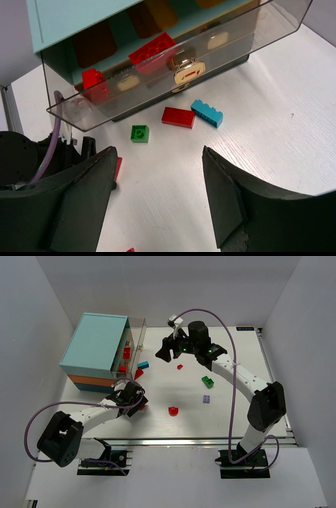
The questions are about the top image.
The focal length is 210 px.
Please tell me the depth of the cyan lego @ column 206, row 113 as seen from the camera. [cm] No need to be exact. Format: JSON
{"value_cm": 40}
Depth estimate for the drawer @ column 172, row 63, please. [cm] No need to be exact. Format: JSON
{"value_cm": 23}
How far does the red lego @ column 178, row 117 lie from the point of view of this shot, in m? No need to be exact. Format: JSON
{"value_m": 0.42}
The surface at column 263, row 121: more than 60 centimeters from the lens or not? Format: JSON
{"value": false}
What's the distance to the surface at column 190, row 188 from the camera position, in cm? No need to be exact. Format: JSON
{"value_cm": 38}
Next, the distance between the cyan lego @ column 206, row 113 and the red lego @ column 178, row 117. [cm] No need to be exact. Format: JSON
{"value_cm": 6}
